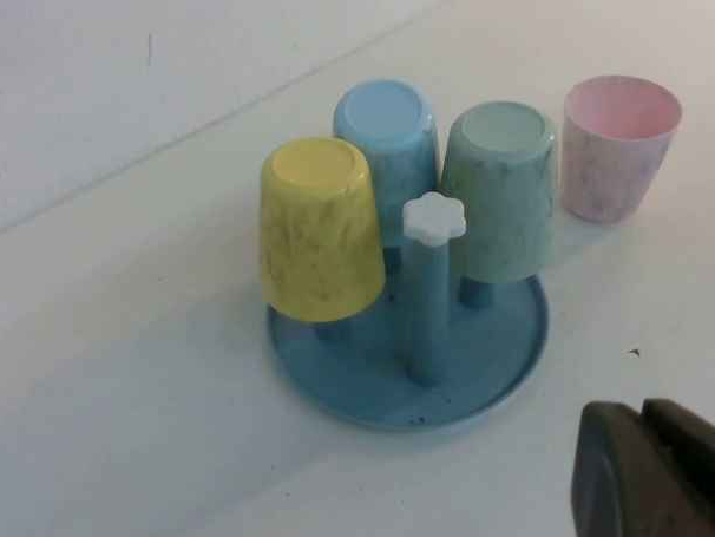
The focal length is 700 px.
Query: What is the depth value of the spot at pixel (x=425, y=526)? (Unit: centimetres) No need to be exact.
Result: About 38 cm.
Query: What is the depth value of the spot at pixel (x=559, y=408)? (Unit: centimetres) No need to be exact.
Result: About 42 cm.
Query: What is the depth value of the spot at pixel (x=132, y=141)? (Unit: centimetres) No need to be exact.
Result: About 59 cm.
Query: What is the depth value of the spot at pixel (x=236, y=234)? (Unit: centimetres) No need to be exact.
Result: About 53 cm.
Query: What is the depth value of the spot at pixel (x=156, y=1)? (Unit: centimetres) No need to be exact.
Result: About 53 cm.
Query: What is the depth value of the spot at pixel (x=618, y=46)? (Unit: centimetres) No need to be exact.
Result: About 65 cm.
